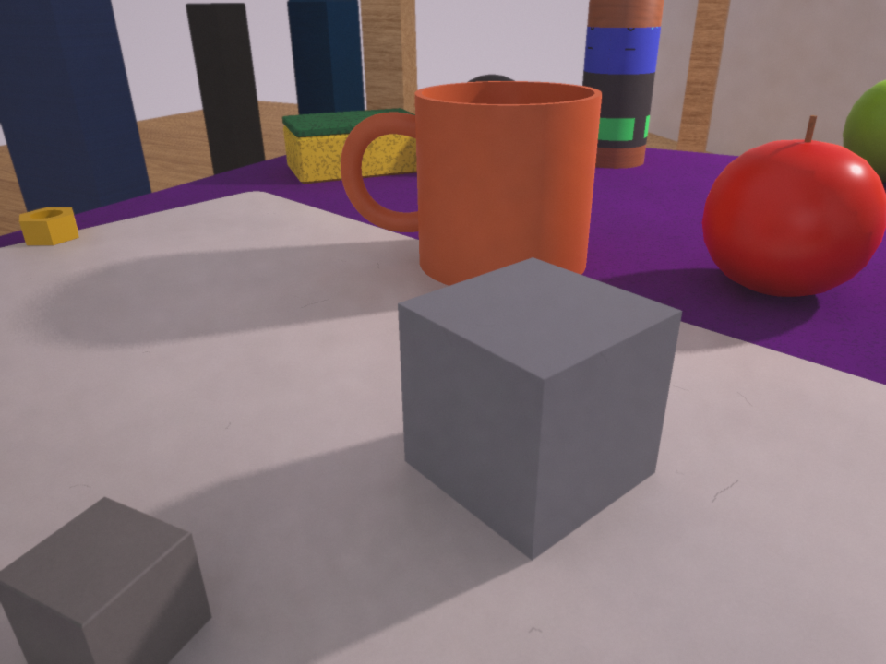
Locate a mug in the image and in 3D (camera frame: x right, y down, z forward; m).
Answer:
[490,174], at (0.019, -0.064, 0.272)

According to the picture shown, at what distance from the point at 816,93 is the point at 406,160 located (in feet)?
10.655

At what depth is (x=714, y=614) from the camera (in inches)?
5.57

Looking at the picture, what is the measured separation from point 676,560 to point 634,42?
408 mm

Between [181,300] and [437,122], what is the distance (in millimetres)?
135

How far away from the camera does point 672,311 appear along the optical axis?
161 millimetres

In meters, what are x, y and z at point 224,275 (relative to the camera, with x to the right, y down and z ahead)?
(-0.104, -0.027, 0.318)

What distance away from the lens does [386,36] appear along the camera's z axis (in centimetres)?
203.1

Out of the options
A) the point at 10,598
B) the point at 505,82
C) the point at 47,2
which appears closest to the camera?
the point at 10,598

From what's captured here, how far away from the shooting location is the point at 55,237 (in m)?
0.358

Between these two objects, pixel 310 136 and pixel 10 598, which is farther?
pixel 310 136

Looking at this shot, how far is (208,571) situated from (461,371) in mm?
75

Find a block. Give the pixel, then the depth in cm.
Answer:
(534,396), 13.7 cm

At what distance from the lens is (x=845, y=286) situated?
0.979 feet

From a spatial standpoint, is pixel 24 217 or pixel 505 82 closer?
pixel 505 82

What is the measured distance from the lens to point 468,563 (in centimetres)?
15.5

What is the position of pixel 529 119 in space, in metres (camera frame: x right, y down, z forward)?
(0.034, -0.084, 0.261)

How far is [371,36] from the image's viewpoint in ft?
6.745

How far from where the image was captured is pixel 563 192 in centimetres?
28.0
